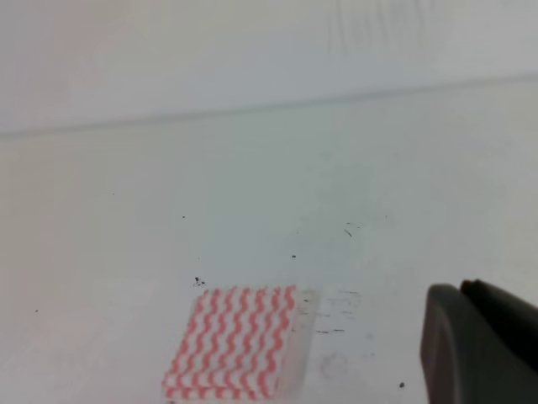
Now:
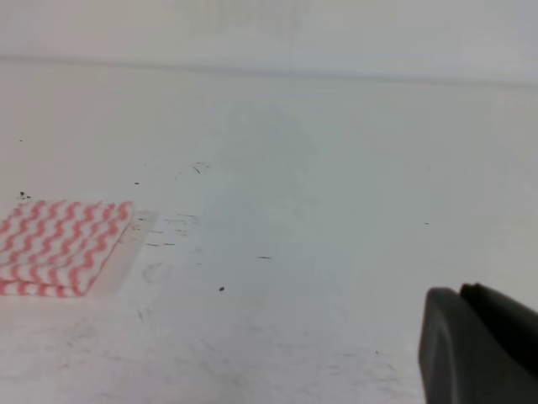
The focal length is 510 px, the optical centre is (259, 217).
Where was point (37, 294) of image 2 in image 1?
[232, 398]
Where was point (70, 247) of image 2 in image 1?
[250, 342]
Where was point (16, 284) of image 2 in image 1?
[213, 390]
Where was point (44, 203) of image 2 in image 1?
[219, 293]
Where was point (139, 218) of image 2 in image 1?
[304, 299]
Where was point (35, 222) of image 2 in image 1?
[216, 317]
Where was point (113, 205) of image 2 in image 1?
[278, 290]
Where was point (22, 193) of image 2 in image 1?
[196, 278]
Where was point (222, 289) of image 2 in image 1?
[402, 385]
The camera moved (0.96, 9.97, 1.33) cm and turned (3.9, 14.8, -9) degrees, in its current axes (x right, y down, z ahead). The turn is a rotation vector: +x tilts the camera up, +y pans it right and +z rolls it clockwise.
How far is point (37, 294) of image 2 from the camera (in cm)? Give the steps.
Match in image 1: (232, 398)
Lens distortion: small
With the camera's turn undone = (232, 398) rotated by (-3.9, -14.8, 9) degrees = (59, 432)
Shift in y = 432 − 294 = 138 px
Pixels from centre = 432 − 217 = 215 px
Depth = (focal length × move down − pixels from centre × move ahead) ÷ shift = (510 × 9.97 − 215 × 1.33) ÷ 138 = (5084.7 − 285.95) ÷ 138 = 4798.75 ÷ 138 = 34.8 cm
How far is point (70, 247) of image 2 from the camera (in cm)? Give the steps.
Match in image 1: (250, 342)
Lens distortion: small
With the camera's turn undone = (250, 342) rotated by (-3.9, -14.8, 9) degrees = (89, 372)
Shift in y = 372 − 247 = 125 px
Pixels from centre = 372 − 217 = 155 px
Depth = (focal length × move down − pixels from centre × move ahead) ÷ shift = (510 × 9.97 − 155 × 1.33) ÷ 125 = (5084.7 − 206.15) ÷ 125 = 4878.55 ÷ 125 = 39.0 cm
